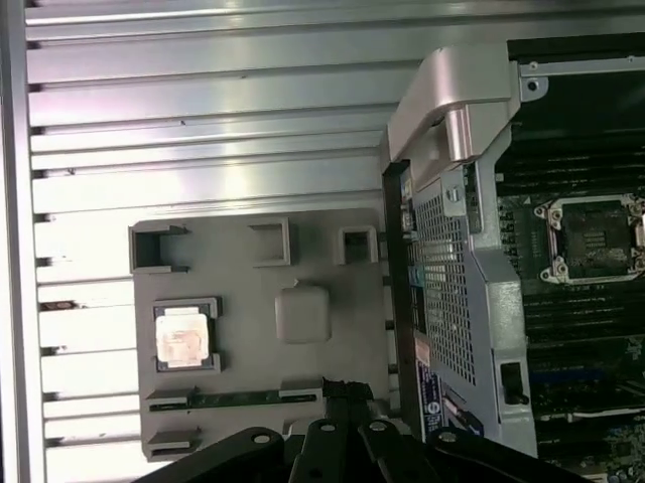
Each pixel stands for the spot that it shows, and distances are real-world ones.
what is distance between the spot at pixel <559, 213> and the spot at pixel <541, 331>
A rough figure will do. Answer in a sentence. The spot at pixel <541, 331> lies at a distance from the spot at pixel <559, 213> of about 10 cm.
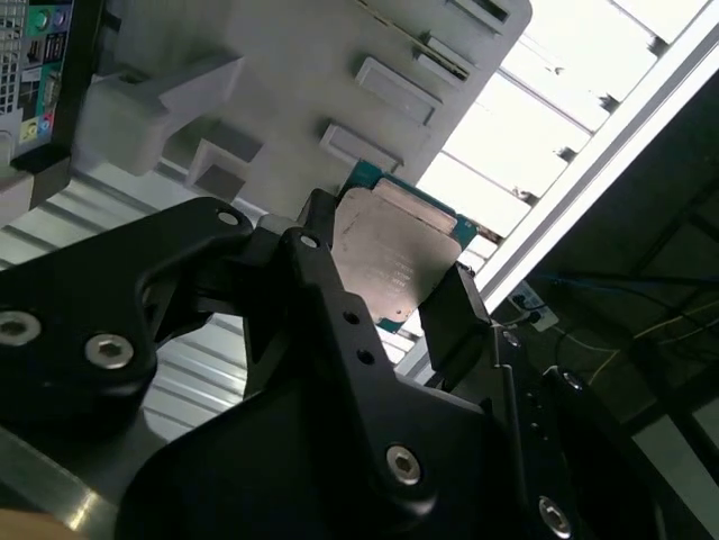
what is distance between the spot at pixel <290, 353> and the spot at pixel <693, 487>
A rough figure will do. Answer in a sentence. The spot at pixel <693, 487> lies at a distance from the spot at pixel <290, 353> of about 185 cm.
